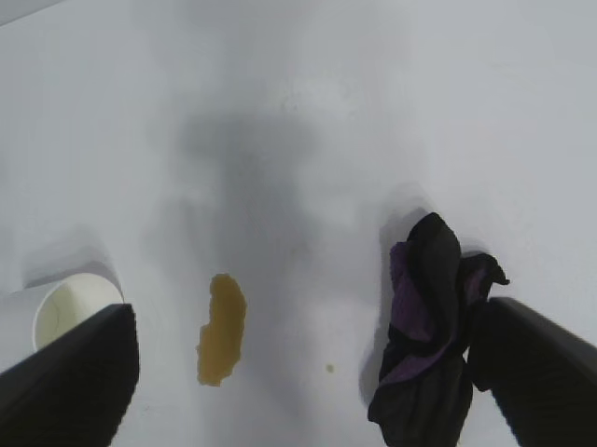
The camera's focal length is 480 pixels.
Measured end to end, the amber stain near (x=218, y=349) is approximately 7.6 centimetres.
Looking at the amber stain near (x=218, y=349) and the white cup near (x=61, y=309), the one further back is the white cup.
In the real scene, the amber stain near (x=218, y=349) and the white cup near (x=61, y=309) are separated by 14.3 centimetres, point to point.
